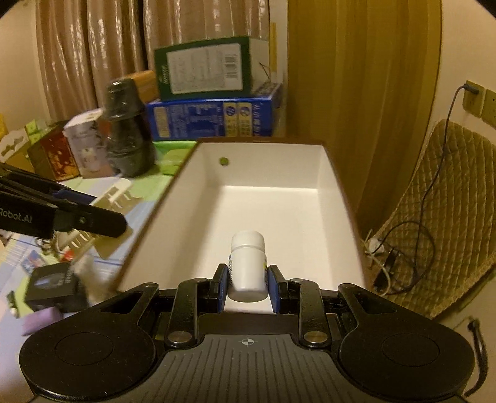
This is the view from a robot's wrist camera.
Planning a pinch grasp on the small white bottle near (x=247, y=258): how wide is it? Close to 2.2 centimeters.
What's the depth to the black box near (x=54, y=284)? Approximately 26.7 centimeters.
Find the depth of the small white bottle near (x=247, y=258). The depth is 13.4 centimeters.
